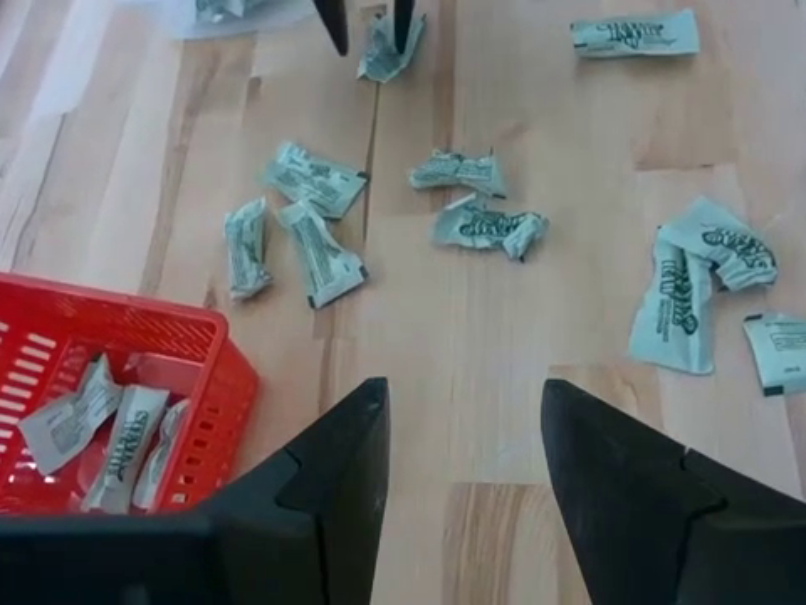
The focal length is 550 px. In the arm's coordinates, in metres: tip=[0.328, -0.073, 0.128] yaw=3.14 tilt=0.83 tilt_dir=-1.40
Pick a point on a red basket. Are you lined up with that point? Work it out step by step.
Red basket: at (22, 328)
Where the gripper would land, going straight down: (502, 490)
Gap right in the picture ≈ -0.232 m
Gap up in the picture ≈ 0.082 m
Picture right, in the arm's axes = (cos(yaw), sin(yaw)) = (cos(3.14), sin(3.14)) = (-1.000, 0.002)
Picture up, in the arm's axes = (-sin(yaw), cos(yaw)) = (-0.002, -1.000)
Move = gap right × picture right + gap up × picture up = -0.232 × (-1.000, 0.002) + 0.082 × (-0.002, -1.000) = (0.232, -0.082) m
Goal = tip + move = (0.328, -0.073) + (0.232, -0.082) = (0.560, -0.155) m
Length of the move = √(0.232² + (-0.082)²) = 0.246 m
Lined up (within 0.02 m)? 0.246 ≥ 0.02, so no
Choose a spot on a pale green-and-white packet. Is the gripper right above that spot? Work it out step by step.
Pale green-and-white packet: at (657, 34)
Where the gripper would land, going straight down: (502, 490)
Gap right in the picture ≈ 0.095 m
Gap up in the picture ≈ 0.213 m
Picture right, in the arm's axes = (cos(yaw), sin(yaw)) = (cos(3.14), sin(3.14)) = (-1.000, 0.002)
Picture up, in the arm's axes = (-sin(yaw), cos(yaw)) = (-0.002, -1.000)
Move = gap right × picture right + gap up × picture up = 0.095 × (-1.000, 0.002) + 0.213 × (-0.002, -1.000) = (-0.095, -0.213) m
Goal = tip + move = (0.328, -0.073) + (-0.095, -0.213) = (0.233, -0.286) m
Length of the move = √((-0.095)² + (-0.213)²) = 0.233 m
Lined up (within 0.02 m)? 0.233 ≥ 0.02, so no
